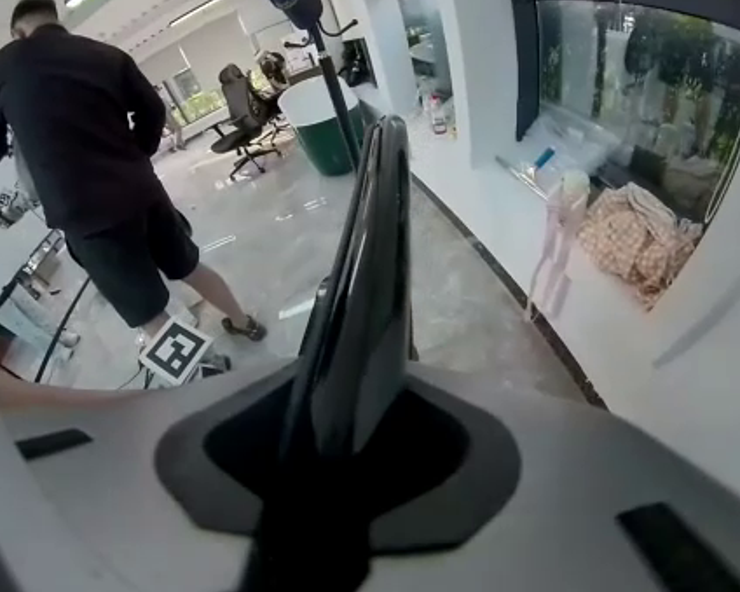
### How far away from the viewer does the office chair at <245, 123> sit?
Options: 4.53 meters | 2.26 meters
2.26 meters

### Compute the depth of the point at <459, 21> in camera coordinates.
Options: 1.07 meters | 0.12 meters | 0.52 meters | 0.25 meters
0.52 meters

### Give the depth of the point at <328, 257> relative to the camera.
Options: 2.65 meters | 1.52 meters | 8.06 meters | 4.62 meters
1.52 meters

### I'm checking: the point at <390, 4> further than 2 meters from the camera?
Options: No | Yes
No

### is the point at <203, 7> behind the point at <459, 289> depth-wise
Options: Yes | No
Yes

